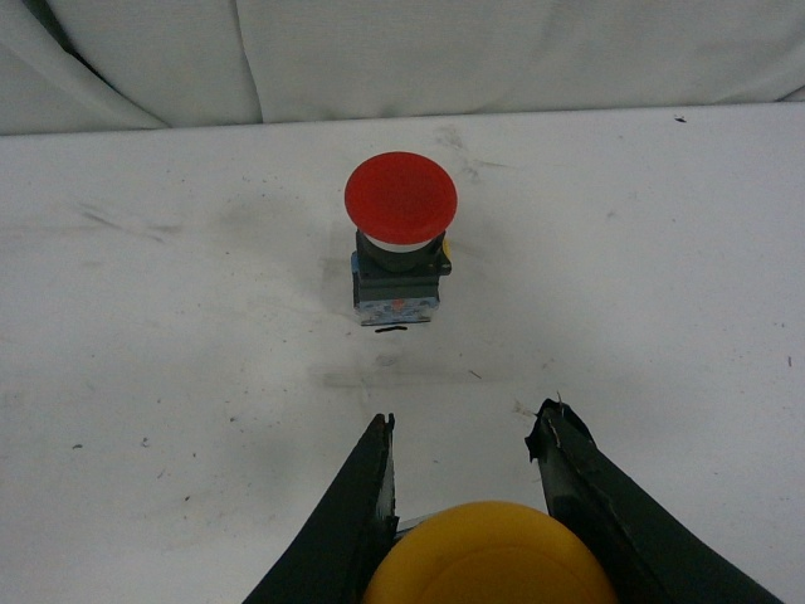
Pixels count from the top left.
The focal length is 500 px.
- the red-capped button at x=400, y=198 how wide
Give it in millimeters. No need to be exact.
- 38 mm.
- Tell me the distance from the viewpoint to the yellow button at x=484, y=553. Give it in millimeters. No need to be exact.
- 66 mm.
